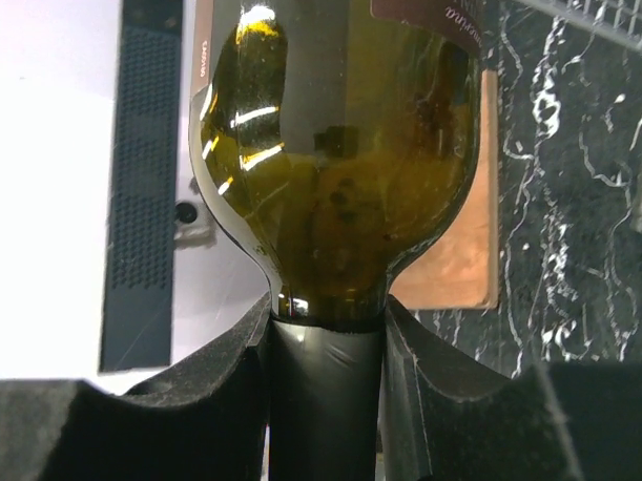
Query: Not the pixel distance, the real one: how far is the surface at (264,109) from the surface at (539,396)?
Result: About 7.4 cm
Query: How much deeper does the surface at (63,151) sit in the image than the surface at (264,109)?
Result: About 67.8 cm
Query: Can you see whether the surface at (292,380) or the surface at (539,396) is farther from the camera?
Result: The surface at (292,380)
Query: What distance separates the surface at (139,204) from the camera?
Result: About 31.4 cm
Query: How far off is the surface at (389,331) from whoever took this picture?
Result: About 10.8 cm
Query: distance from camera to the surface at (292,13)?
Result: About 9.1 cm
